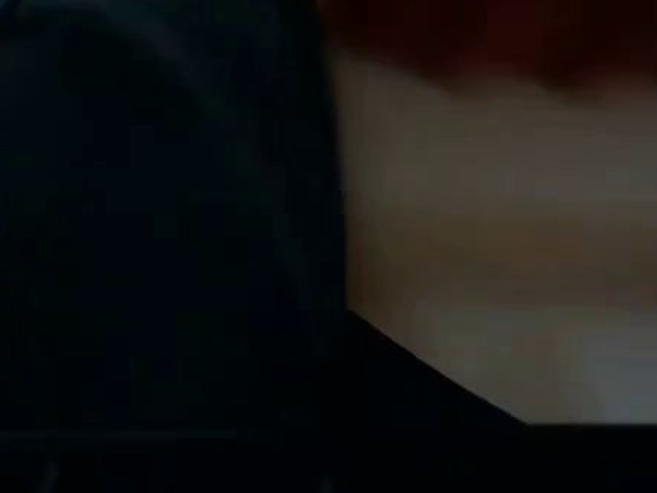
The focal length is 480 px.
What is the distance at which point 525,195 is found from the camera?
11.9 cm

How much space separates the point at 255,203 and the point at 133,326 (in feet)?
0.154

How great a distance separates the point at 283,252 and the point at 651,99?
0.094 meters

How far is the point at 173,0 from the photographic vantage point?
126 mm

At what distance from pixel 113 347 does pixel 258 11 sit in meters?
0.098

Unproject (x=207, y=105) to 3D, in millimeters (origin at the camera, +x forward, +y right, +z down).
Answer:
(125, -32, -38)

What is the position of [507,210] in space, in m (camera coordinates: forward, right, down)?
(0.119, 0.042, -0.008)

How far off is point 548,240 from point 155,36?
11.3cm

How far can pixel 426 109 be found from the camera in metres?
0.122

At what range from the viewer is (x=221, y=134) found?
125mm

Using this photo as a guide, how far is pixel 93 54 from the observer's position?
130 millimetres

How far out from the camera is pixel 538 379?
0.115 m

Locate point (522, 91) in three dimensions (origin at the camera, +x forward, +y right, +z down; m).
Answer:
(0.122, 0.046, -0.037)

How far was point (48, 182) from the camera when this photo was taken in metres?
0.131

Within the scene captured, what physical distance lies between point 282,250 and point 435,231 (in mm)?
37

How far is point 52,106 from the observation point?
0.132m

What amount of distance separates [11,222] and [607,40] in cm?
16.3

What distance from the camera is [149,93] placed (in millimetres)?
128
